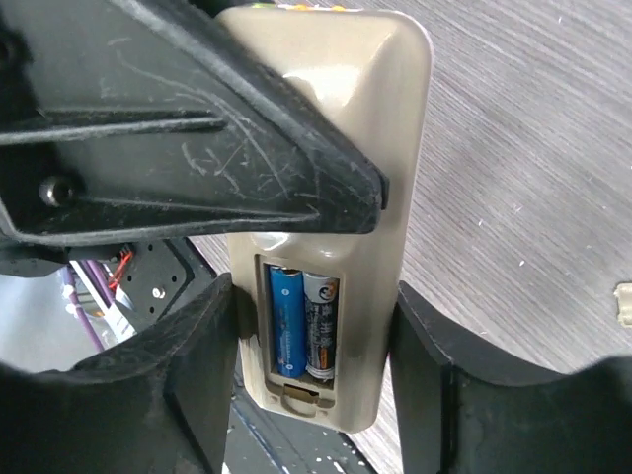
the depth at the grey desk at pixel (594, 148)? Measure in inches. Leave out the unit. 9.4
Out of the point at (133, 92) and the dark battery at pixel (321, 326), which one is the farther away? dark battery at pixel (321, 326)
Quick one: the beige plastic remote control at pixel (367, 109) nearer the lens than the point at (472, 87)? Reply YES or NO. YES
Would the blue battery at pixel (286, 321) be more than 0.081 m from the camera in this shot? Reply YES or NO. YES
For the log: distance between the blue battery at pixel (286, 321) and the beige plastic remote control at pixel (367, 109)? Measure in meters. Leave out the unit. 0.065
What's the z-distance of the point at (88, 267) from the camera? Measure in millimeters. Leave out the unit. 444
